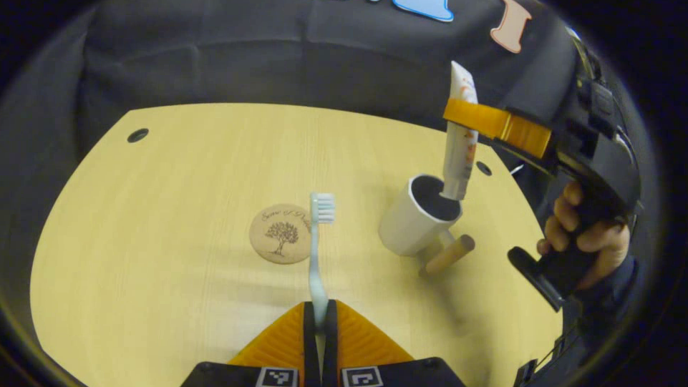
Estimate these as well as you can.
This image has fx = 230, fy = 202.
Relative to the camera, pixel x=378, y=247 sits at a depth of 32 cm.
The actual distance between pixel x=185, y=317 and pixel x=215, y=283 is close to 6 cm.
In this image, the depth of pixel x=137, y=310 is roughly 15 cm.
